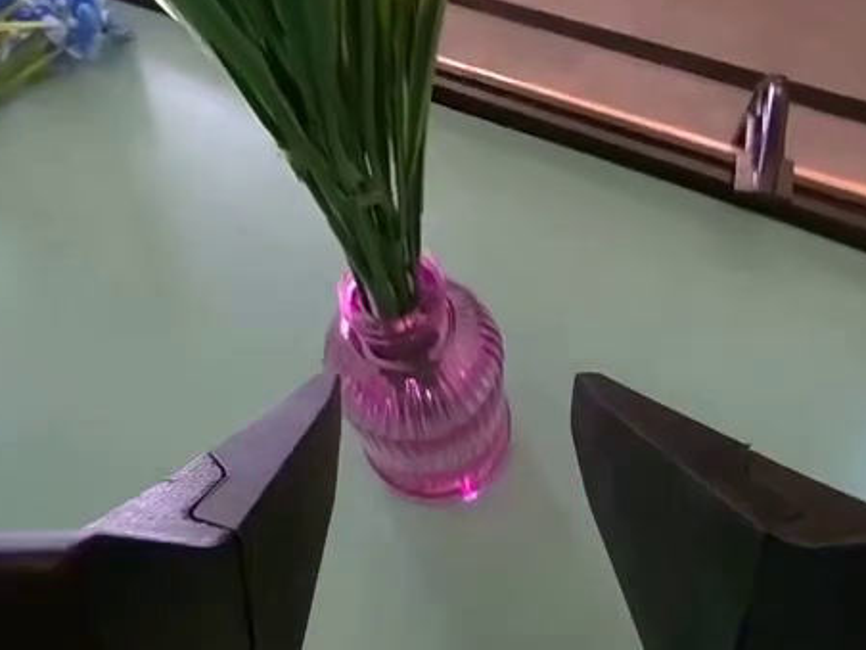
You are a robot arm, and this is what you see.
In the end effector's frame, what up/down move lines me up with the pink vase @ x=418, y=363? Down by 2.5 centimeters
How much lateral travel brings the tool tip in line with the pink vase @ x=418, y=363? Left by 0.9 centimeters
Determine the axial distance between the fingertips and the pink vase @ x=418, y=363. Approximately 6.6 centimeters
